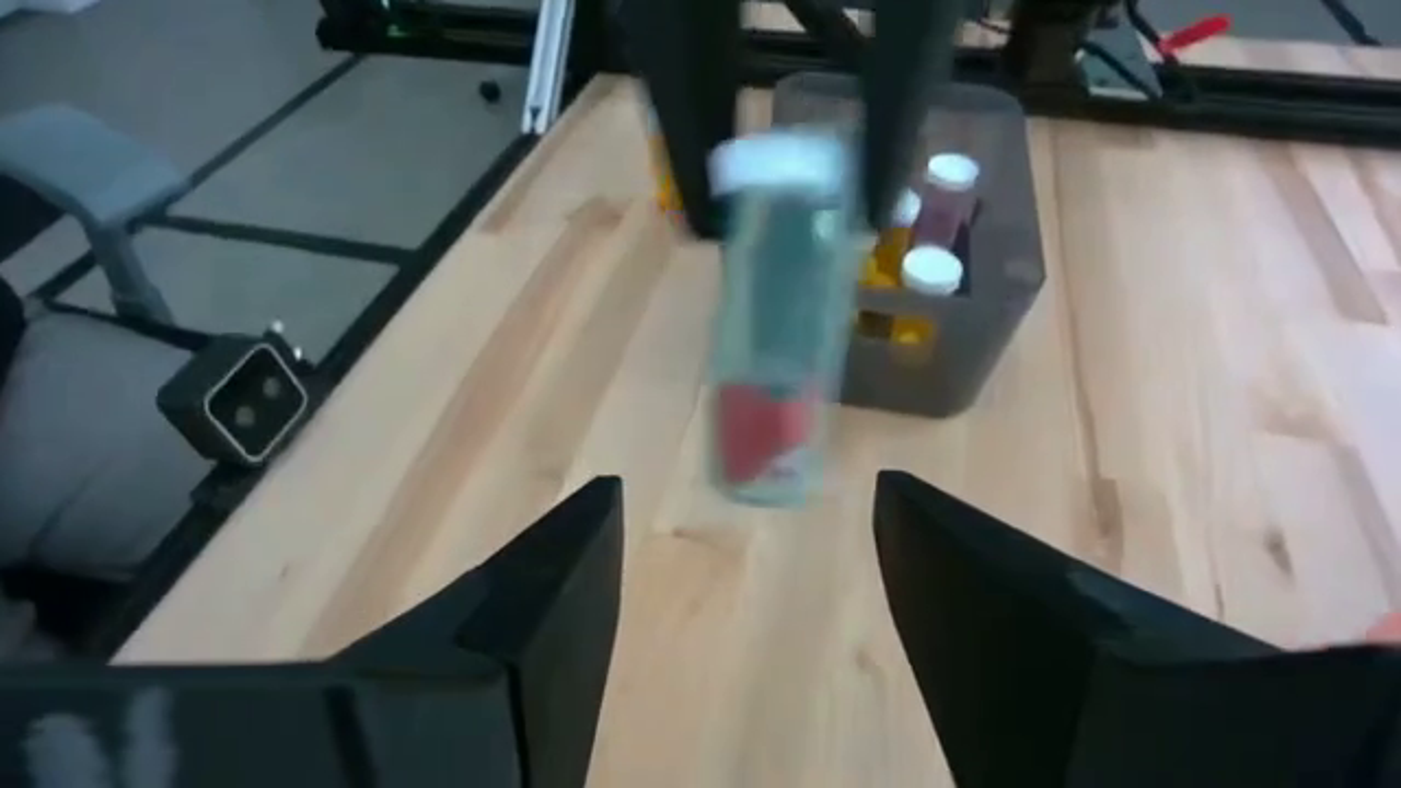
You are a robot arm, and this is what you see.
<question>Any idea how wide the bottle seen at (780,171) is? (Unit: cm)</question>
<answer>Close to 2.1cm.</answer>
<question>Tell me how far into the scene the cap seen at (931,265) sits, measured from the camera. (Unit: cm)</question>
<answer>Roughly 32.3cm.</answer>
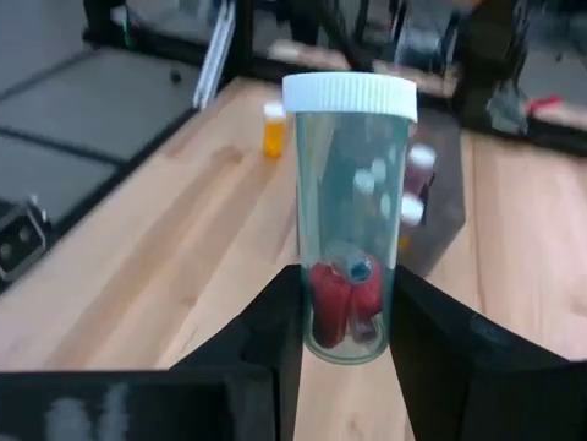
<question>Tell me how far into the scene the bottle seen at (273,108) sits, measured from the camera. (Unit: cm)</question>
<answer>Roughly 45.0cm.</answer>
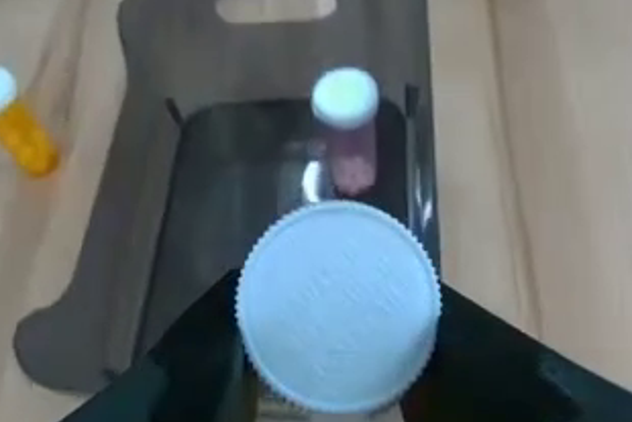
<question>Tell me how far into the scene the white cap seen at (347,88) sits, measured from the camera. (Unit: cm)</question>
<answer>Roughly 27.3cm.</answer>
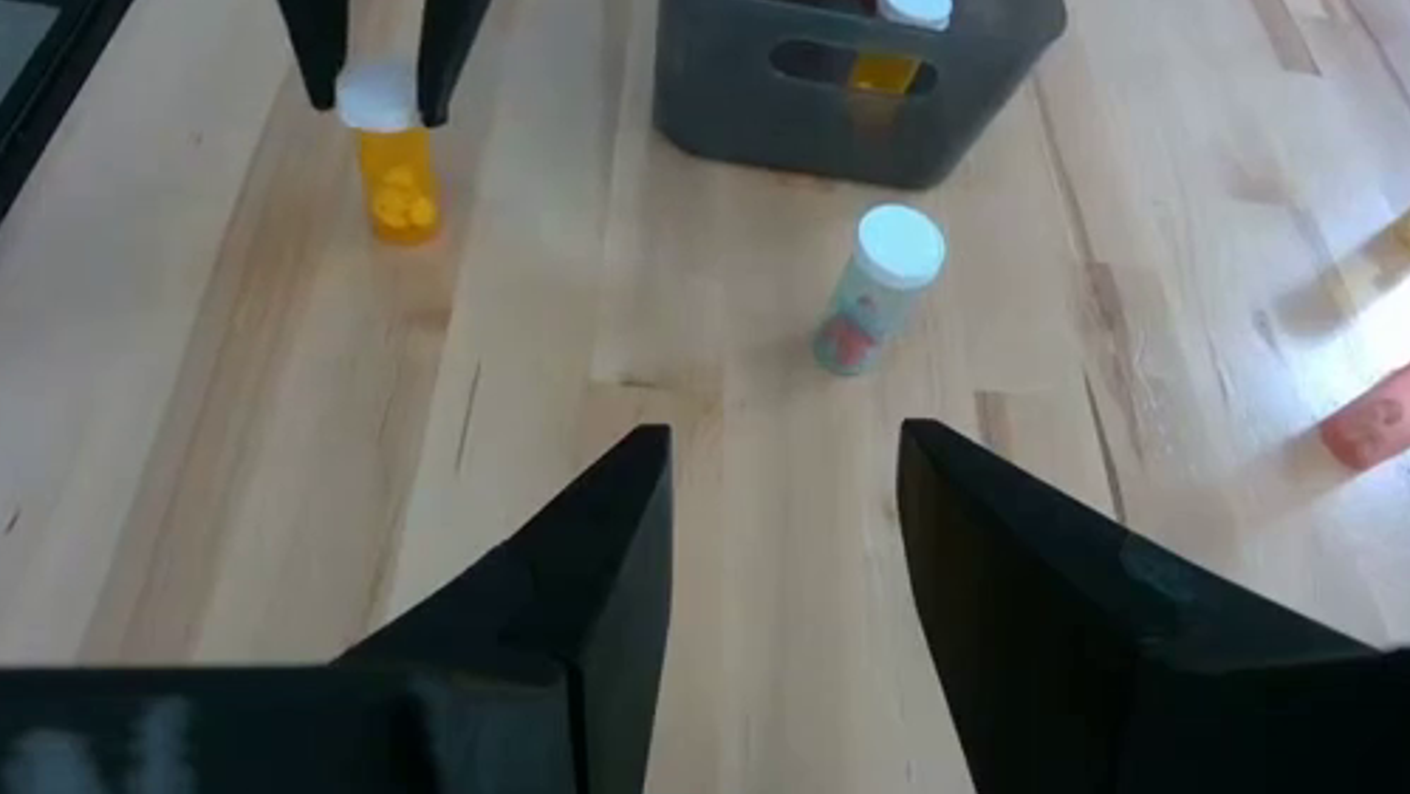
<question>Tell me how far into the scene the bottle seen at (374,94) sits, measured from the camera. (Unit: cm)</question>
<answer>Roughly 25.7cm.</answer>
